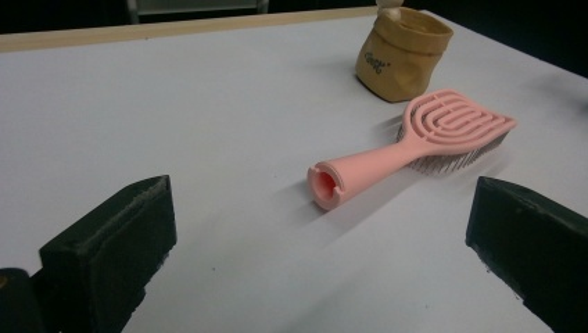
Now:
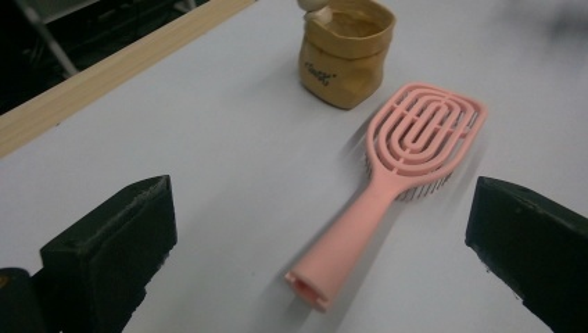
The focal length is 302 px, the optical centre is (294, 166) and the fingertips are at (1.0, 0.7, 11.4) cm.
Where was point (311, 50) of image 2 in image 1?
[374, 41]
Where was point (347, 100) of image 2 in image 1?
[392, 92]
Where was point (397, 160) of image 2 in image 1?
[428, 131]
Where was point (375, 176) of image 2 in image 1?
[405, 137]
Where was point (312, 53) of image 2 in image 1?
[375, 43]
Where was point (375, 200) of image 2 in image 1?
[402, 150]
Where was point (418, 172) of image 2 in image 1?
[445, 143]
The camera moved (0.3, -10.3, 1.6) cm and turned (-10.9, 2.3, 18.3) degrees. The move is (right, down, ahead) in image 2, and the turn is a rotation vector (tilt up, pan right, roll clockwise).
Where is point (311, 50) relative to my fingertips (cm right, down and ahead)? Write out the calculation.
Same point in image 1: (374, 41)
Lens distortion: small
Without the rotation = (374, 41) rotated by (10.9, -2.3, -18.3) degrees = (312, -51)
Disparity in y = -51 - 50 = -101 px
Pixels from centre = -51 - 166 = -217 px
Depth = (focal length * move down - pixels from centre * move ahead) / disparity = (302 * (-10.3) - (-217) * 1.6) / (-101) = (-3110.6 - (-347.2)) / (-101) = -2763.4 / (-101) = 27.4 cm
Right of the camera = (x - centre x) * depth / focal length = (311 - 294) * 27.4 / 302 = 1.5 cm
Down from the camera = (y - centre y) * depth / focal length = (50 - 166) * 27.4 / 302 = -10.5 cm
Offset = (right, down, depth) - fingertips = (1.5, -10.5, 27.4) - (1.0, 0.7, 11.4) = (0.5, -11.2, 16.0) cm
Between the fingers? no
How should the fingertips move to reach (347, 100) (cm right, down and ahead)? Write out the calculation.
Same point in image 1: (392, 92)
Lens distortion: small
Without the rotation = (392, 92) rotated by (10.9, -2.3, -18.3) degrees = (347, 2)
Disparity in y = 2 - 100 = -98 px
Pixels from centre = 2 - 166 = -164 px
Depth = (focal length * move down - pixels from centre * move ahead) / disparity = (302 * (-10.3) - (-164) * 1.6) / (-98) = (-3110.6 - (-262.4)) / (-98) = -2848.2 / (-98) = 29.1 cm
Right of the camera = (x - centre x) * depth / focal length = (347 - 294) * 29.1 / 302 = 5.1 cm
Down from the camera = (y - centre y) * depth / focal length = (100 - 166) * 29.1 / 302 = -6.4 cm
Offset = (right, down, depth) - fingertips = (5.1, -6.4, 29.1) - (1.0, 0.7, 11.4) = (4.1, -7.1, 17.7) cm
Between the fingers? no
